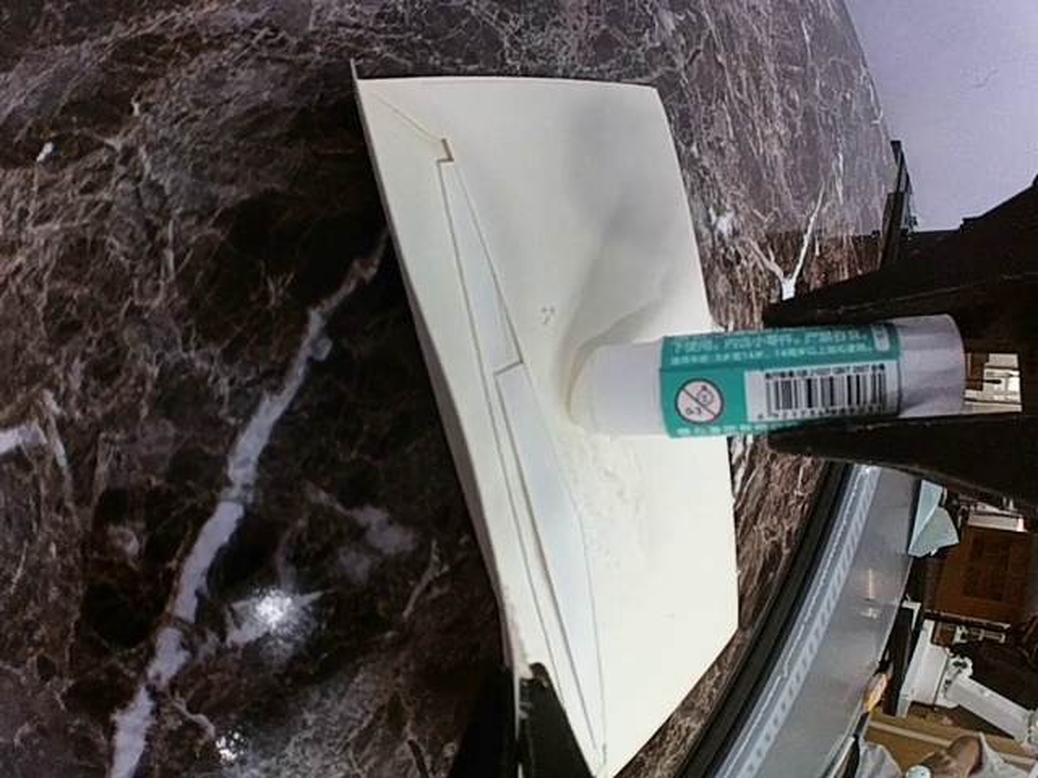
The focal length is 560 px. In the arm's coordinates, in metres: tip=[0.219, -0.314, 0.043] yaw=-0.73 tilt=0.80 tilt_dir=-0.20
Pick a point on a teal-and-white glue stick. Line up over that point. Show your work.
Teal-and-white glue stick: at (763, 381)
Going straight down, the gripper lands at: (428, 632)
Error right in the image ≈ 0.044 m
Error up in the image ≈ 0.054 m
Image right, in the arm's axes = (cos(yaw), sin(yaw)) = (cos(-0.73), sin(-0.73)) = (0.745, -0.667)
Image up, in the arm's axes = (-sin(yaw), cos(yaw)) = (0.667, 0.745)
Move = error right × image right + error up × image up = 0.044 × (0.745, -0.667) + 0.054 × (0.667, 0.745) = (0.069, 0.011) m
New position = tip + move = (0.219, -0.314) + (0.069, 0.011) = (0.288, -0.303) m
Length of the move = √(0.069² + 0.011²) = 0.070 m
Already lined up (within 0.02 m)? 0.070 ≥ 0.02, so no
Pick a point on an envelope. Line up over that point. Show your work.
Envelope: at (536, 190)
Going straight down, the gripper lands at: (428, 632)
Error right in the image ≈ 0.030 m
Error up in the image ≈ 0.100 m
Image right, in the arm's axes = (cos(yaw), sin(yaw)) = (cos(-0.73), sin(-0.73)) = (0.745, -0.667)
Image up, in the arm's axes = (-sin(yaw), cos(yaw)) = (0.667, 0.745)
Move = error right × image right + error up × image up = 0.030 × (0.745, -0.667) + 0.100 × (0.667, 0.745) = (0.089, 0.054) m
New position = tip + move = (0.219, -0.314) + (0.089, 0.054) = (0.308, -0.260) m
Length of the move = √(0.089² + 0.054²) = 0.104 m
Already lined up (within 0.02 m)? 0.104 ≥ 0.02, so no
